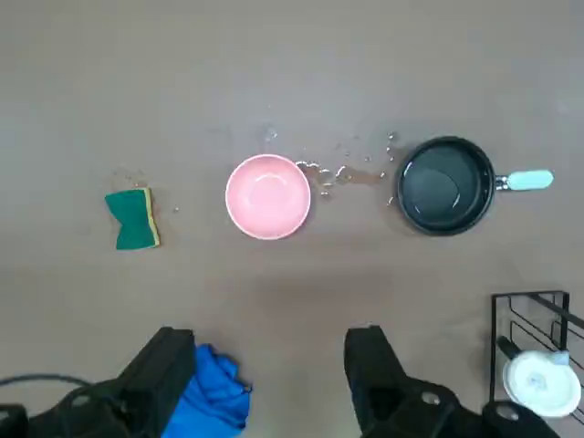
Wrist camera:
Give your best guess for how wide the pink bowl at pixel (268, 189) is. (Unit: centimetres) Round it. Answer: Around 13 centimetres.
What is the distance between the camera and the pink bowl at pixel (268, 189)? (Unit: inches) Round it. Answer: Around 23 inches.
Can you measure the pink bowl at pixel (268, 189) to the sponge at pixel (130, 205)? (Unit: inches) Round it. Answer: Around 9 inches.
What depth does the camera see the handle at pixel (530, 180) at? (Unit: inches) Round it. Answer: Around 22 inches.
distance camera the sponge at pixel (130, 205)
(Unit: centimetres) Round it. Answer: Around 60 centimetres.
